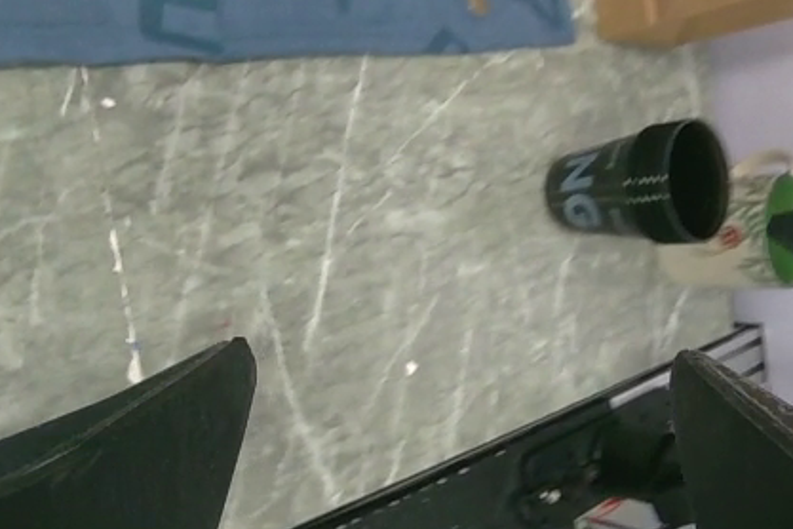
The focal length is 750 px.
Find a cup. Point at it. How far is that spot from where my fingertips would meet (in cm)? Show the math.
Where the fingertips would meet: at (458, 361), depth ≈ 14.9 cm
Cup: at (657, 183), depth ≈ 50.4 cm
Forward = object depth - fingertip depth = 50.4 - 14.9 = 35.5 cm
Right of the fingertips ≈ 12.0 cm
Down from the fingertips ≈ -7.8 cm
Straight-line distance = √(forward² + right² + down²) = √(35.5² + 12.0² + (-7.8)²) = 38.3 cm
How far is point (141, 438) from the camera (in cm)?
10.2
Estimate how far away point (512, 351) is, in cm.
57.3
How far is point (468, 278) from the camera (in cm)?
54.3
